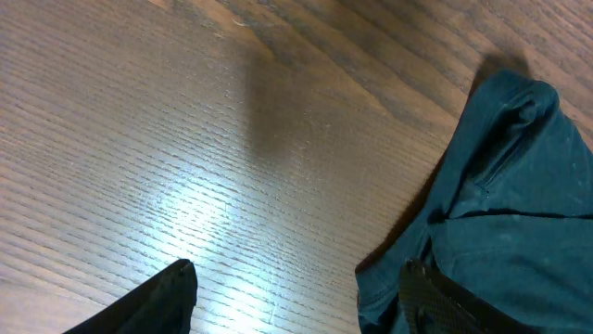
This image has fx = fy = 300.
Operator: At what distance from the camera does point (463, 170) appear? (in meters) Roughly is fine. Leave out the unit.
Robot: 0.19
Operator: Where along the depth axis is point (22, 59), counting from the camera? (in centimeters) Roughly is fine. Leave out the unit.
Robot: 16
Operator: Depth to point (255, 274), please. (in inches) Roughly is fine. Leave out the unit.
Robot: 8
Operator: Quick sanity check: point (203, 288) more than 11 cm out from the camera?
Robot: Yes
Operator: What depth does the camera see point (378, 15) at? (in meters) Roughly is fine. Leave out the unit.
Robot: 0.17
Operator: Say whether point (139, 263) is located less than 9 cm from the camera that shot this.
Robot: No
